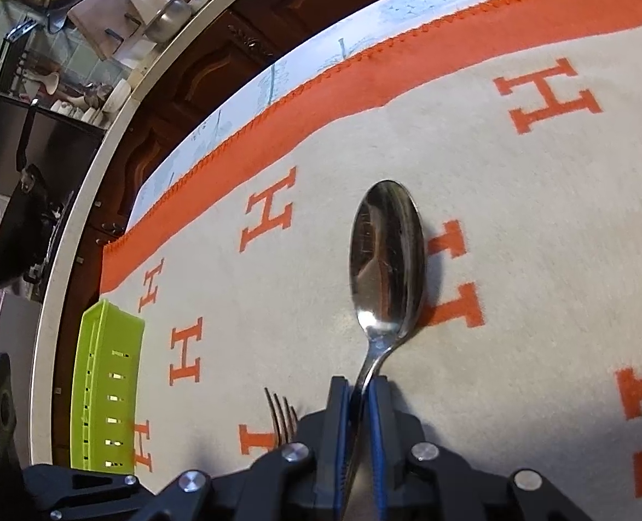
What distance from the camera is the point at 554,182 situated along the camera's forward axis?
10.5 cm

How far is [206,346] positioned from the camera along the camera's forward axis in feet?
0.67

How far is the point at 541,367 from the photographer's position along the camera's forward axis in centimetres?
8.7

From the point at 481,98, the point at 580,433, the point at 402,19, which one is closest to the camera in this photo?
the point at 580,433

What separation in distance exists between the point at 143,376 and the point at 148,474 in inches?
3.41

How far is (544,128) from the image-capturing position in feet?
0.38

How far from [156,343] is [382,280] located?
8.71 inches

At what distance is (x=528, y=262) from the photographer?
0.10 metres

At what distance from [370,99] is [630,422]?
0.21m

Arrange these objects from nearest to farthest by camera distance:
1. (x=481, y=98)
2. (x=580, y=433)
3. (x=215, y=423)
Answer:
1. (x=580, y=433)
2. (x=481, y=98)
3. (x=215, y=423)

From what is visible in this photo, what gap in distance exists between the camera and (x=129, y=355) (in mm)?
265

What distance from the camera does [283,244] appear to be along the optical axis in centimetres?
18.8

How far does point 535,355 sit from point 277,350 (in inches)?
4.62

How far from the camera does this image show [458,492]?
0.06m

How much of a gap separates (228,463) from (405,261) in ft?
0.47

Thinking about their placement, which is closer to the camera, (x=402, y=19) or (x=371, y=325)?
(x=371, y=325)

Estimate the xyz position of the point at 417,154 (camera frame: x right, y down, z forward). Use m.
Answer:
(0.045, -0.052, 0.153)

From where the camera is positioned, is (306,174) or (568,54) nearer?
(568,54)

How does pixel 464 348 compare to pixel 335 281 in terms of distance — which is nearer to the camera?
pixel 464 348

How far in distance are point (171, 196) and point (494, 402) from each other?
36.2 centimetres

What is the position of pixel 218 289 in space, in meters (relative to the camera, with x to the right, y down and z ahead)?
(-0.068, 0.018, 0.215)

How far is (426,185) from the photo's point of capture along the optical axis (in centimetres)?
14.3

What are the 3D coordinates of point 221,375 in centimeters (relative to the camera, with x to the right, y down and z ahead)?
(-6.0, 6.6, 18.4)
